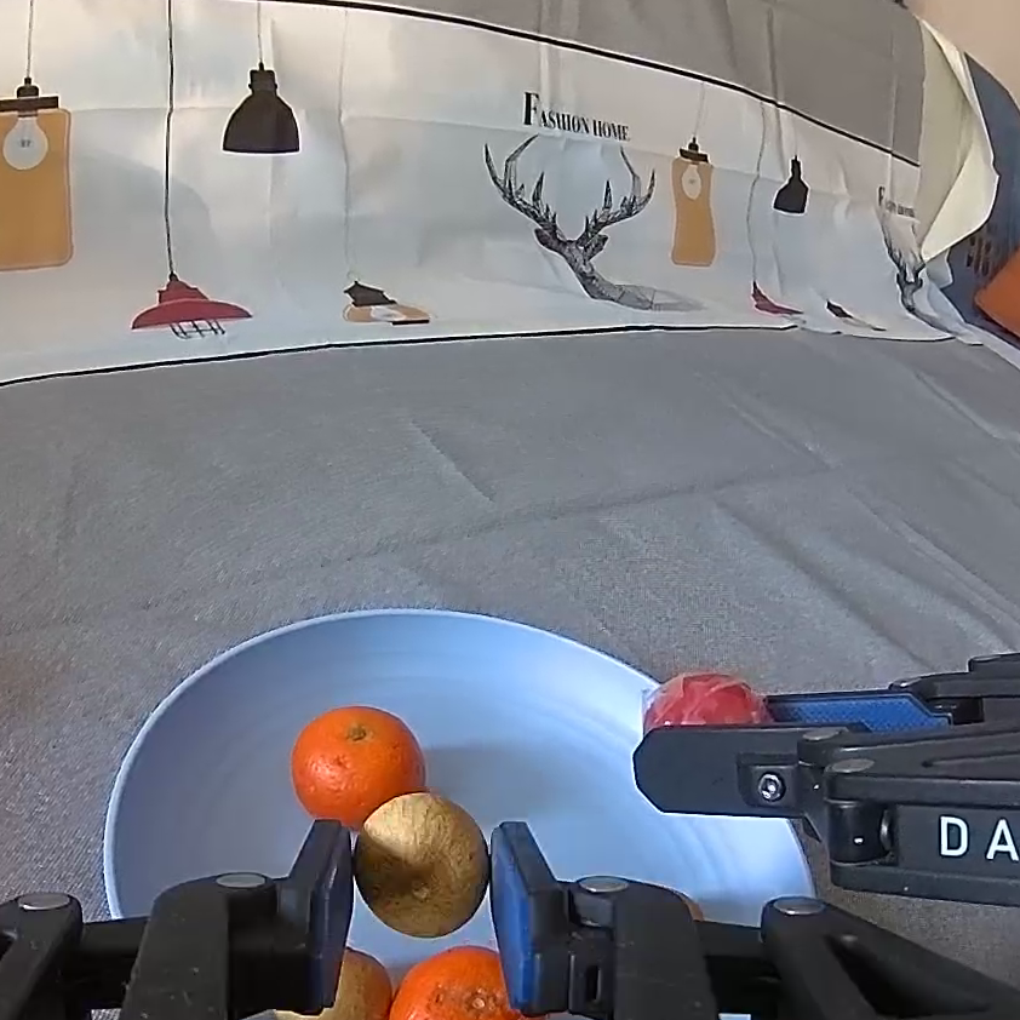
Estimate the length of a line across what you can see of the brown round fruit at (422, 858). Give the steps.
True size ≈ 2.5 cm
Opposite edges: (422, 792), (422, 937)
Size in pixels = 937 − 792 = 145 px
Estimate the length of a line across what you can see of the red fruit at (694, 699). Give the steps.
True size ≈ 2.6 cm
Opposite edges: (647, 702), (760, 697)
Size in pixels = √((760 − 647)² + (702 − 697)²) = 113 px
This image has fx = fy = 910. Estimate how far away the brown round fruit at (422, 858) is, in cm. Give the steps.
Depth = focal length × true size / size in pixels = 910 × 2.5 / 145 = 15.7 cm
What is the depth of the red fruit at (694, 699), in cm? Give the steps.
Depth = focal length × true size / size in pixels = 910 × 2.6 / 113 = 20.9 cm
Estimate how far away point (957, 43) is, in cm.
102.6
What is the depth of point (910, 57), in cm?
90.7
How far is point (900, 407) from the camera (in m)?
0.698
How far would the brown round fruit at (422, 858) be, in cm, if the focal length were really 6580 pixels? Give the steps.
Depth = focal length × true size / size in pixels = 6580 × 2.5 / 145 = 113.4 cm
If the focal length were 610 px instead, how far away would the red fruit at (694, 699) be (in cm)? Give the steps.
Depth = focal length × true size / size in pixels = 610 × 2.6 / 113 = 14.0 cm
